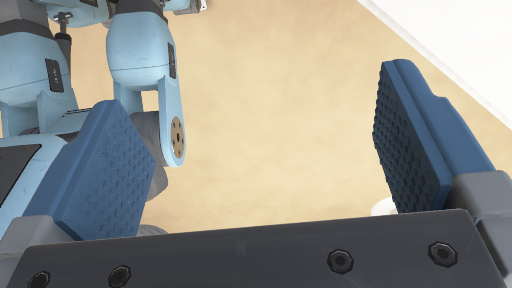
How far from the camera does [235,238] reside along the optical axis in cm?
6.7

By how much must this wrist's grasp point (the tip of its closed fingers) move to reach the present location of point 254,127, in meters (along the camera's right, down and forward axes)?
(-0.007, -0.085, 1.767)

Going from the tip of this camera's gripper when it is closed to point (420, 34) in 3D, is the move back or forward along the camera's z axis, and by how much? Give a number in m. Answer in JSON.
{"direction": "forward", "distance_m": 0.433}

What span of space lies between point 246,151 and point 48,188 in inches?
76.83

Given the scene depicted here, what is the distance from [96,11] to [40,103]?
43.6cm

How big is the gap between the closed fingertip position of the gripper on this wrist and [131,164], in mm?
50

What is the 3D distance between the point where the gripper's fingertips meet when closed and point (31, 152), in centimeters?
45.2

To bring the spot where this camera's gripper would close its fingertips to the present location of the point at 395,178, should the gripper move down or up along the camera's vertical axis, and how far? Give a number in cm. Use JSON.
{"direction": "down", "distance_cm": 2.2}

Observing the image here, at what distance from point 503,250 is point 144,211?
2.690 m

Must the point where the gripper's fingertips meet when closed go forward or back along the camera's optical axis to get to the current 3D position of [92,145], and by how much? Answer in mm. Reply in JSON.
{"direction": "back", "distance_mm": 24}

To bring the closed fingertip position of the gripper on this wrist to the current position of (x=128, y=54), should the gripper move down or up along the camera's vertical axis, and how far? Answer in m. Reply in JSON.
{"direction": "up", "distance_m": 0.191}

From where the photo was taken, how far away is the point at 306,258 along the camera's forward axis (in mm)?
62

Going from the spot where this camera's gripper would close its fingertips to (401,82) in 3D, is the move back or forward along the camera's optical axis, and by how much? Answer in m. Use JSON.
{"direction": "back", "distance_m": 0.029}

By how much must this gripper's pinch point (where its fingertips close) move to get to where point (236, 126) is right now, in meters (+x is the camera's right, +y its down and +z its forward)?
(-0.111, -0.091, 1.761)

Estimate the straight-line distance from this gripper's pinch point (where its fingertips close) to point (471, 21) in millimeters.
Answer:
582

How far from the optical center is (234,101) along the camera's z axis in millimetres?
1760

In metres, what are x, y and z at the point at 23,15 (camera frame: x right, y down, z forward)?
(-0.582, -0.322, 0.824)

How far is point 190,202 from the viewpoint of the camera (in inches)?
96.64

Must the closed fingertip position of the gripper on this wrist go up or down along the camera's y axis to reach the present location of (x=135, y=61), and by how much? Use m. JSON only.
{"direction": "up", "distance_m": 0.177}

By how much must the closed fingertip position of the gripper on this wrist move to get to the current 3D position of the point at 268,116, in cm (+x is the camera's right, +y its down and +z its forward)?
(7.1, -14.3, 170.6)
